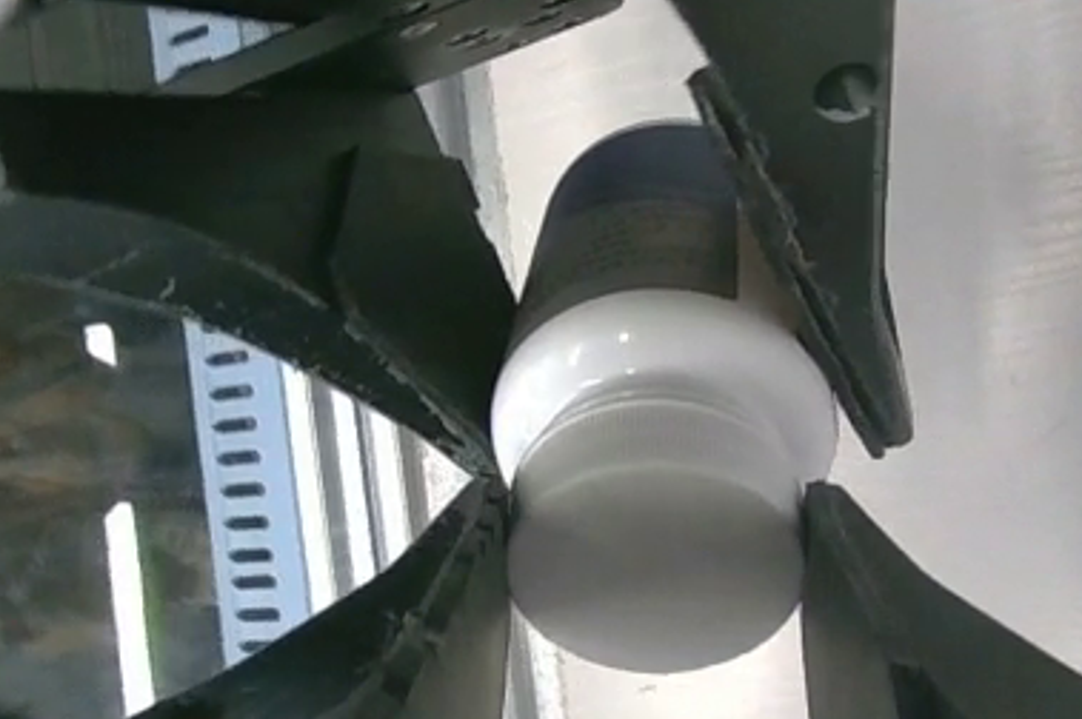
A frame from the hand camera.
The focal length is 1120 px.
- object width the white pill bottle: 4.6 centimetres
